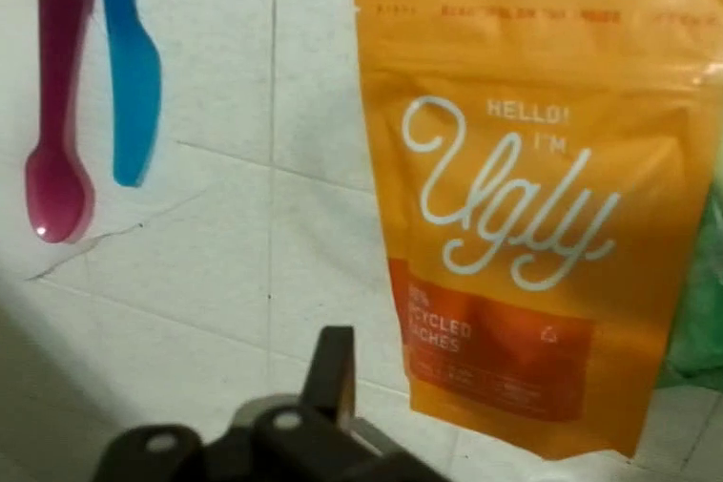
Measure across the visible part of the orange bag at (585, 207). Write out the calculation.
Real size ≈ 12.7 cm
Opposite edges: (379, 207), (704, 207)
Size in the image = 704 - 379 = 325 px
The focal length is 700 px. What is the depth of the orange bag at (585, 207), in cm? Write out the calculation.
Depth = focal length · real size / size in the image = 700 · 12.7 / 325 = 27.4 cm
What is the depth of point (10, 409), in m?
0.487
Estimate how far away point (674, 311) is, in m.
0.246
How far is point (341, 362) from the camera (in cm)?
13.8
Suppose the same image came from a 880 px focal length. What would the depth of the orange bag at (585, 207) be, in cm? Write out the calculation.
Depth = focal length · real size / size in the image = 880 · 12.7 / 325 = 34.4 cm
